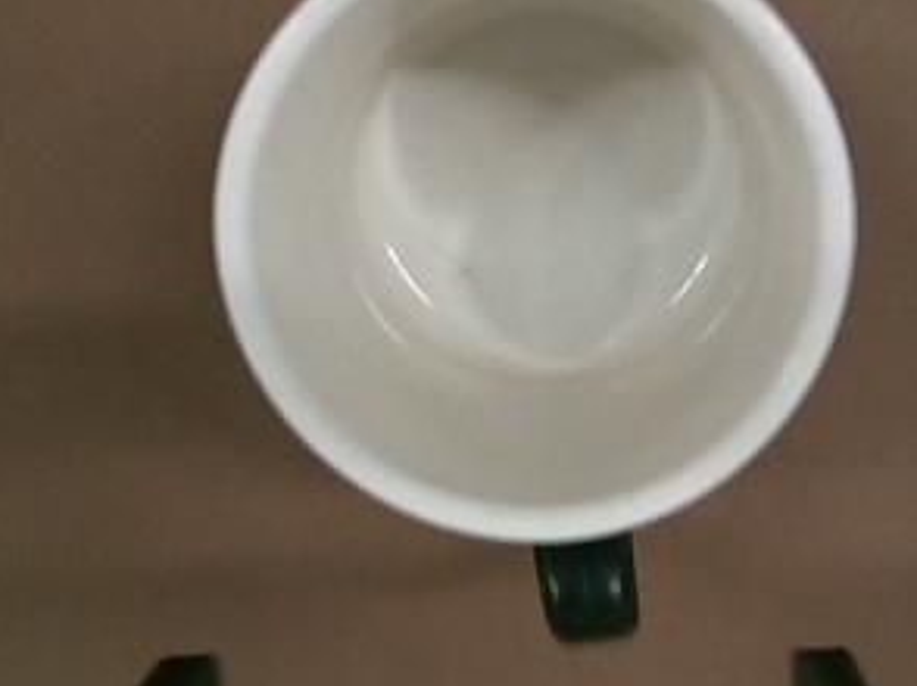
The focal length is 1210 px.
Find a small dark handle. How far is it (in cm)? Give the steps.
Position in the image: (587, 578)
Endpoints: (540, 597), (633, 583)
Size in the image = sqrt((633 - 540)^2 + (597 - 583)^2) = 94 px
Actual size: about 1.9 cm
Distance from the camera = focal length * actual size / size in the image = 1210 * 1.9 / 94 = 24.5 cm
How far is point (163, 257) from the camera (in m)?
0.253
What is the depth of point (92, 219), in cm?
25.2
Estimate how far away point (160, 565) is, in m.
0.262
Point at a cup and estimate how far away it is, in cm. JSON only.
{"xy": [538, 179], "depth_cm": 23.8}
